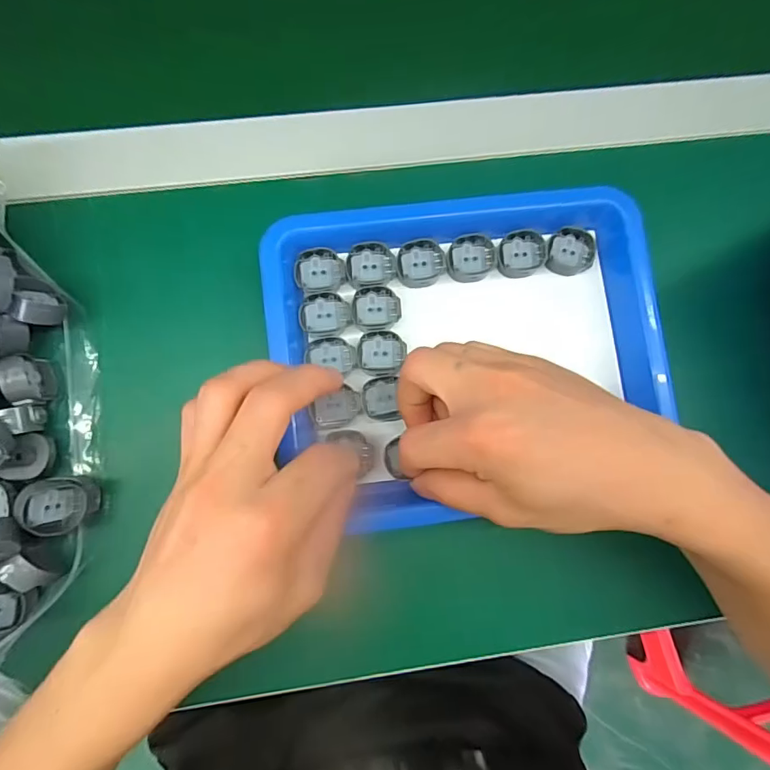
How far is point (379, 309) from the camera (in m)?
0.275
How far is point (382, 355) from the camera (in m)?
0.273
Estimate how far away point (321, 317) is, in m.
0.273
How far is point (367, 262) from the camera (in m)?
0.276
